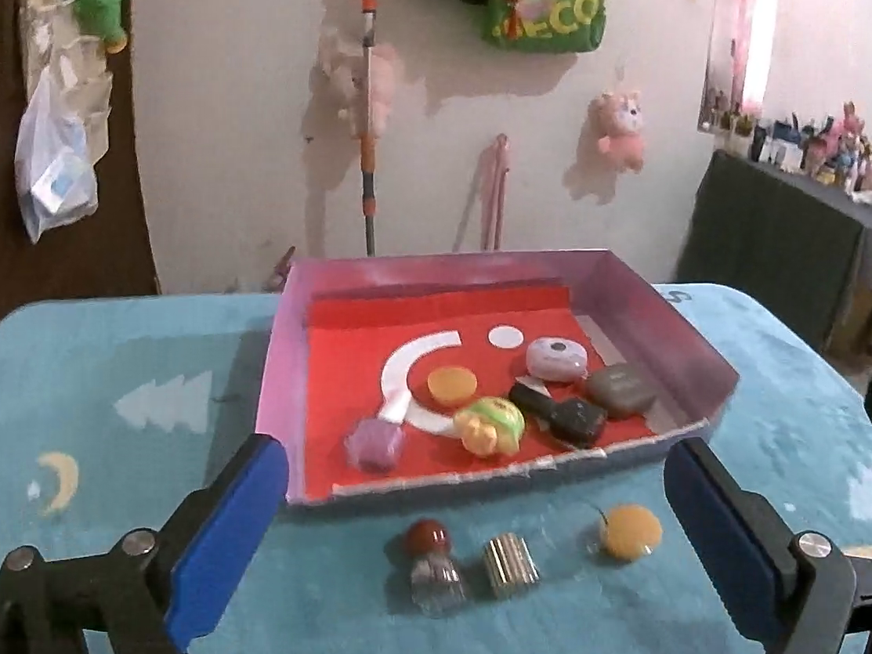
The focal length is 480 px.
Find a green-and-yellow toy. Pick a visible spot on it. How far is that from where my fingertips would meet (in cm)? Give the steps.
Where the fingertips would meet: at (471, 431), depth ≈ 13.1 cm
Green-and-yellow toy: at (487, 426), depth ≈ 30.1 cm
Ahead = object depth - fingertip depth = 30.1 - 13.1 = 17.0 cm
Right of the fingertips ≈ 1.0 cm
Down from the fingertips ≈ 4.2 cm
Straight-line distance = √(ahead² + right² + down²) = √(17.0² + 1.0² + 4.2²) = 17.5 cm
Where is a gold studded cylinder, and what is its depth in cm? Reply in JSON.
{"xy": [509, 564], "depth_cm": 22.6}
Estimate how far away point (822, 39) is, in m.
1.319
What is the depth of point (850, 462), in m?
0.307
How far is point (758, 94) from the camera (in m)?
1.395
